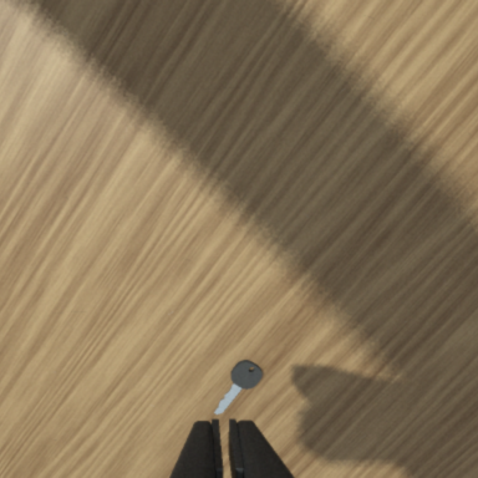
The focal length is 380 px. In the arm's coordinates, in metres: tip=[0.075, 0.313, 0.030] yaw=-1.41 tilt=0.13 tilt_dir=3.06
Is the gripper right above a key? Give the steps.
Key: pixel (240, 382)
Where the gripper would land: (216, 297)
Error right in the image ~ 0.017 m
Error up in the image ~ -0.062 m
Image right, in the arm's axes = (cos(yaw), sin(yaw)) = (cos(-1.41), sin(-1.41)) = (0.160, -0.987)
Image up, in the arm's axes = (-sin(yaw), cos(yaw)) = (0.987, 0.160)
Move = error right * image right + error up * image up = 0.017 * (0.160, -0.987) + (-0.062) * (0.987, 0.160) = (-0.058, -0.027) m
Target = tip + move = (0.075, 0.313) + (-0.058, -0.027) = (0.017, 0.286) m
Length of the move = sqrt((-0.058)**2 + (-0.027)**2) = 0.064 m
Lined up (within 0.02 m)? 0.064 >= 0.02, so no
